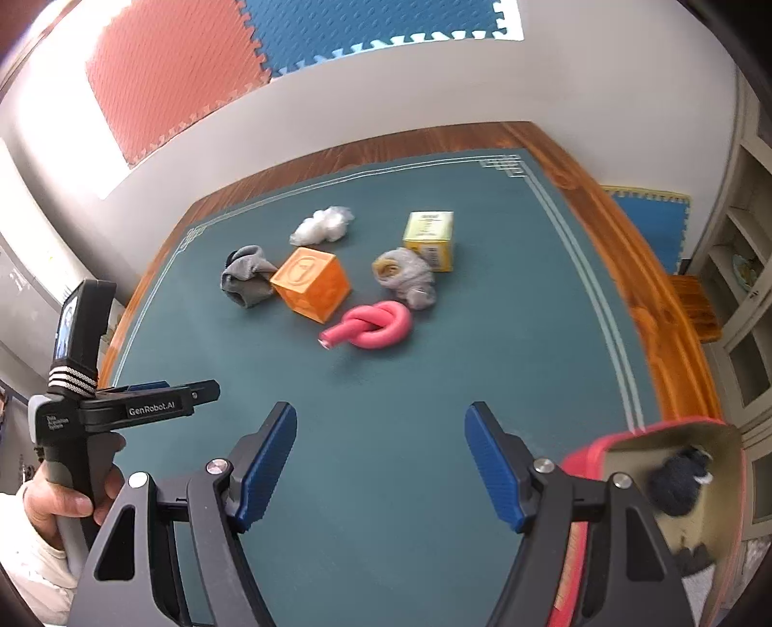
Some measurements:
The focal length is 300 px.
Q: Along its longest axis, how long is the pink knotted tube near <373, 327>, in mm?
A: My estimate is 85 millimetres.
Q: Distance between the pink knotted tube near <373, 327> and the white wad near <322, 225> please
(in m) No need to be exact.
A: The distance is about 0.18 metres.
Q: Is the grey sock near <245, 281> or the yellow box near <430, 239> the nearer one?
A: The yellow box is closer.
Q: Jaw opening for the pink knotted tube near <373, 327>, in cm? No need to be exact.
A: I'd say 4 centimetres.
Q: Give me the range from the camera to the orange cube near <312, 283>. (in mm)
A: I'd estimate 279 millimetres.
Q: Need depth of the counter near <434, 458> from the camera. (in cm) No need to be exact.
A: The counter near <434, 458> sits about 21 centimetres away.
